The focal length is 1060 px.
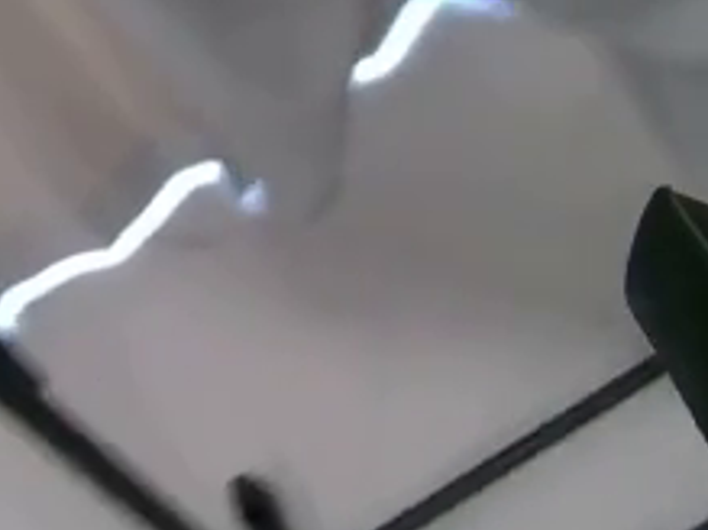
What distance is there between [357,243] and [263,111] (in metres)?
0.52

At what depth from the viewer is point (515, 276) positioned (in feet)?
3.47

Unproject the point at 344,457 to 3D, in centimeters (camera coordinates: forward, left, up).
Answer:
(100.6, 1.3, -18.2)

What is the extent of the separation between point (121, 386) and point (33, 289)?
0.22 metres

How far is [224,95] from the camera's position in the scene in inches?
24.63

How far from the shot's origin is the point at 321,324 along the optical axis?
1108 mm

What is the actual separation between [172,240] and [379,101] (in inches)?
11.77

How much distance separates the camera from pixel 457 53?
1.28 m

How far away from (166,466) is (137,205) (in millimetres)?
371

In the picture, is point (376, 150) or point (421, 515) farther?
point (376, 150)

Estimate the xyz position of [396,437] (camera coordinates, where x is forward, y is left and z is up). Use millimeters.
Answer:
(999, -34, -161)

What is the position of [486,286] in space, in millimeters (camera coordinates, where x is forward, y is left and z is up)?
(1066, -122, -22)

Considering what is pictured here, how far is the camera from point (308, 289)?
3.761ft

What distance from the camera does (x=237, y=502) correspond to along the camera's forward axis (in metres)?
1.00

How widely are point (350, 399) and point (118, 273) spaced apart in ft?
1.25

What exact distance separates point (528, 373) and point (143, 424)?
1.329ft

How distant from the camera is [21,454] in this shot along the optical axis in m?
1.16

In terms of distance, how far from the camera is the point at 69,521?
1082 millimetres

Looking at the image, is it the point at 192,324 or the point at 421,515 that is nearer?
the point at 421,515

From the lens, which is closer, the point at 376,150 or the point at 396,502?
the point at 396,502

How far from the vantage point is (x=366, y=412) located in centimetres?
102.7
